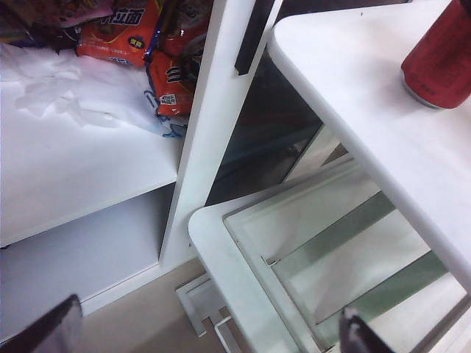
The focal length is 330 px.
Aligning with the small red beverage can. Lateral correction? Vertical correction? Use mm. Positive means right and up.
+170, +23

